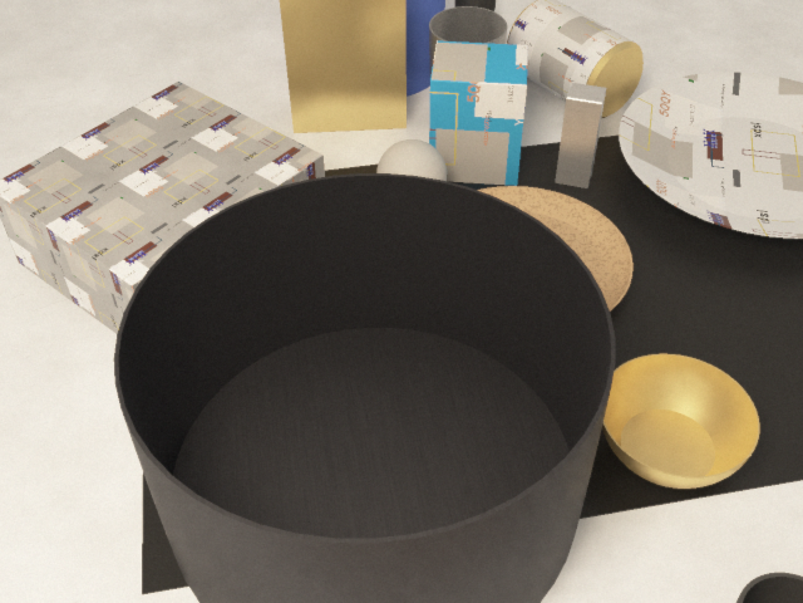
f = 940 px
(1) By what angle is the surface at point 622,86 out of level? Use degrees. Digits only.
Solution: 90
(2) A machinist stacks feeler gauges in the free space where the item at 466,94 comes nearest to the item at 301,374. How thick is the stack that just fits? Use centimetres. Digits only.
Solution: 17
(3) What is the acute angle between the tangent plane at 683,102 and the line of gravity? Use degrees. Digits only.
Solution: 66
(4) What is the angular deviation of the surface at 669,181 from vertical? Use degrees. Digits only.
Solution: 67
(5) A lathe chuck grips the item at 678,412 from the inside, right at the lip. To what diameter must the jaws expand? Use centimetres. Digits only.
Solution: 9
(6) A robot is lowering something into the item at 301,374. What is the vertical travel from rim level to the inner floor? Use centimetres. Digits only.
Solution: 13
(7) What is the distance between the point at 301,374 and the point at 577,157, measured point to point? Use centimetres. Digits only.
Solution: 30
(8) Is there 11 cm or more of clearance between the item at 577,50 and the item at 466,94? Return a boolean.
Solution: False
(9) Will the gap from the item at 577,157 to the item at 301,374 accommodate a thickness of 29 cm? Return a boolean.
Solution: False
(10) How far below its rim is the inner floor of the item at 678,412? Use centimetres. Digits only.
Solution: 3
